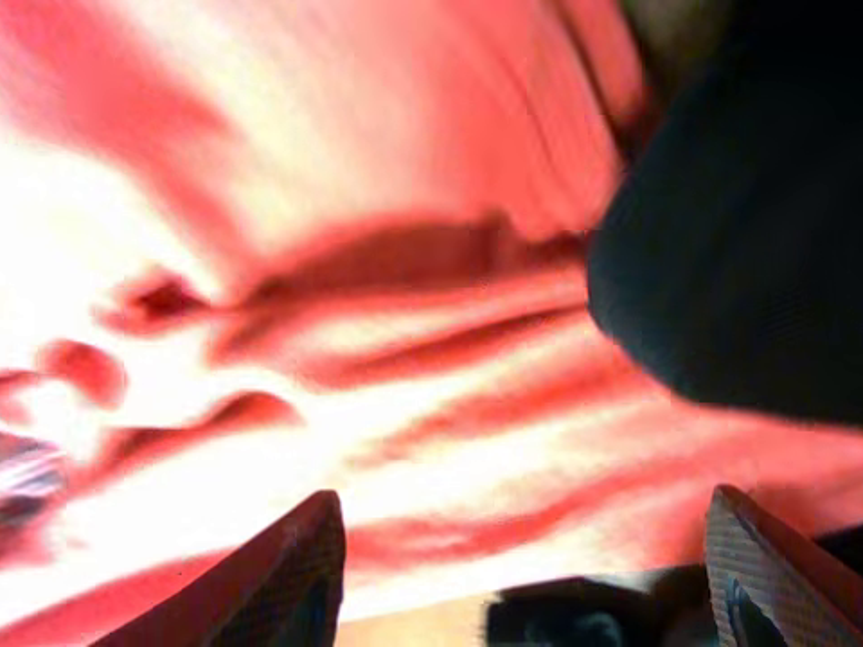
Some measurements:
red cloth position in the image - (311, 324)
